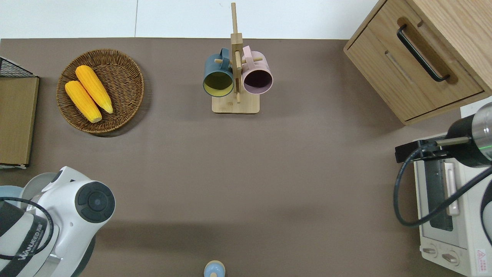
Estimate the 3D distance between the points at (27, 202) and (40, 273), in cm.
21.1
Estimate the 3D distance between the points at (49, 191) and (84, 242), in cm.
13.6
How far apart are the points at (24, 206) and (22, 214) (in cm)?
17.8
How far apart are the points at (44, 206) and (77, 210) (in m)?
0.10
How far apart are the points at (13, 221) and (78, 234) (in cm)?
8.4
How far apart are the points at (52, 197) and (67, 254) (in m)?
0.10
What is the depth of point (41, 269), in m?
0.39
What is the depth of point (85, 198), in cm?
42.4
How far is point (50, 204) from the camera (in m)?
0.44
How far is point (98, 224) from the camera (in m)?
0.43
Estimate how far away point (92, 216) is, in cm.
42.3
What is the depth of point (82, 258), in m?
0.43
